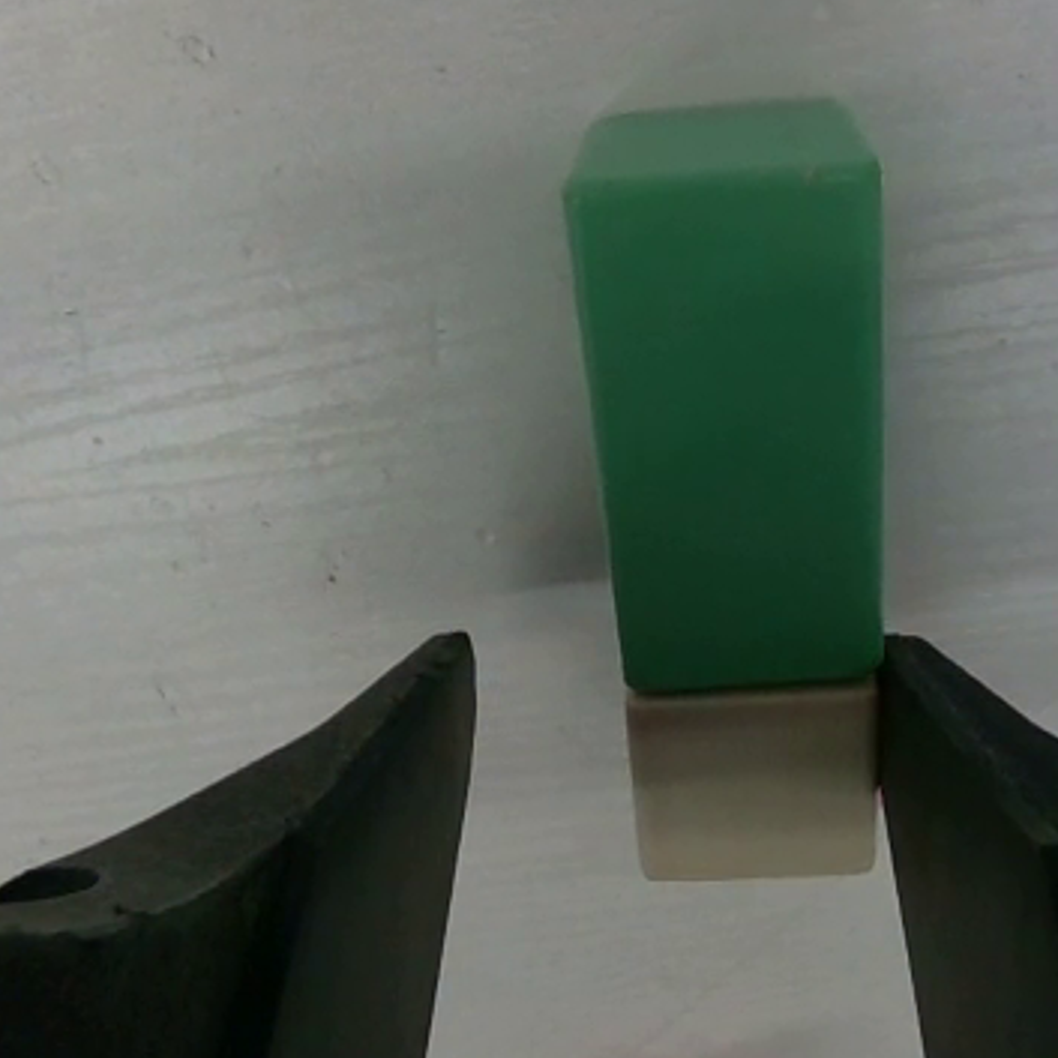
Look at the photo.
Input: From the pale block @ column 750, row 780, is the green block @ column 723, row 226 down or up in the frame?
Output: up
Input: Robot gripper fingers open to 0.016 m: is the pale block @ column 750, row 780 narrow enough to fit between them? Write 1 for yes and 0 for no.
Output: 0
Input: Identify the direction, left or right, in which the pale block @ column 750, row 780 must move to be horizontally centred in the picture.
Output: left
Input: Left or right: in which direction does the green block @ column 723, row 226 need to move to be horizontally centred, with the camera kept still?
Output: left
